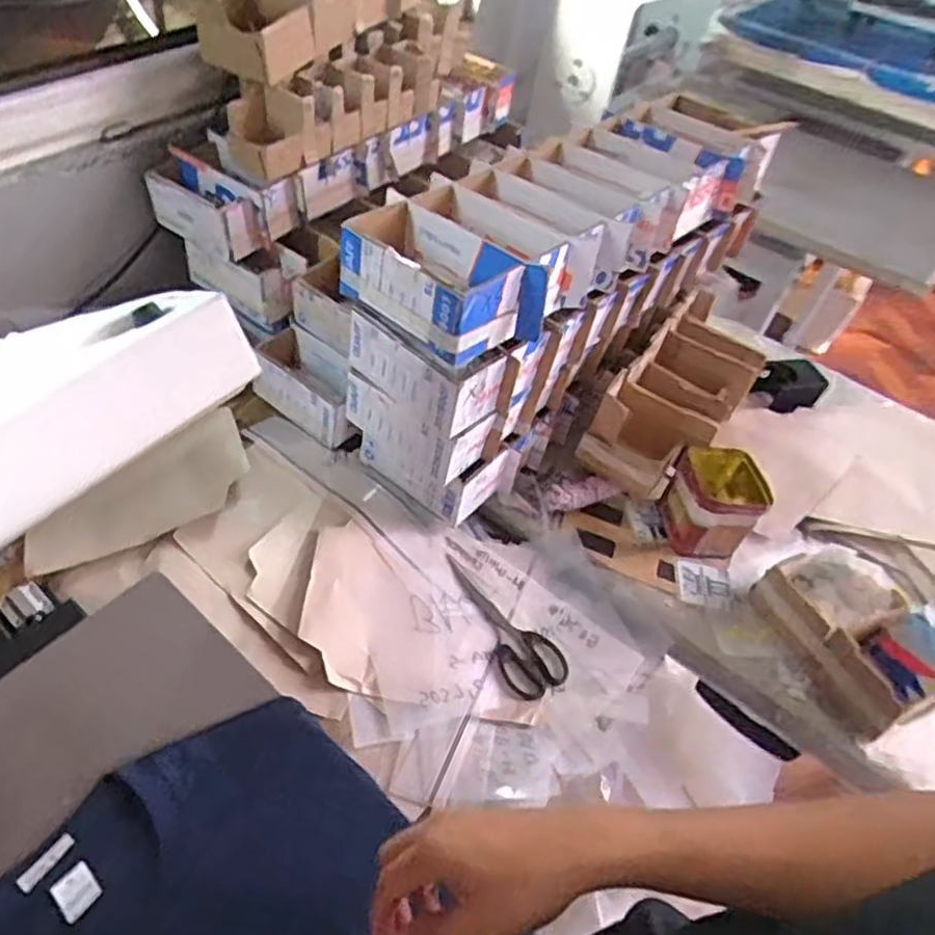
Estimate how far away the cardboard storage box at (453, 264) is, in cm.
68.8
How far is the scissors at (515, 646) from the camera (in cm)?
79.1
